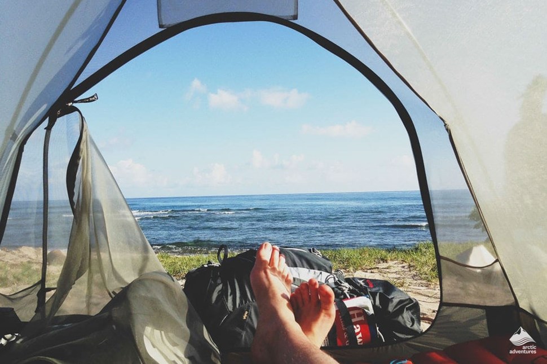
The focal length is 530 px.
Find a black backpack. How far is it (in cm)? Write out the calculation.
Location: (241, 308)
Opposite edges: (184, 289), (419, 308)
Size in pixels = sqrt((419 - 184)^2 + (308 - 289)^2) = 236 px
Physical size ≈ 68.0 cm
Distance = focal length * physical size / size in pixels = 530 * 68.0 / 236 = 152.7 cm
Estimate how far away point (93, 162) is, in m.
1.51
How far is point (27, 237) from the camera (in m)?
1.47
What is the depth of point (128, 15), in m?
1.49
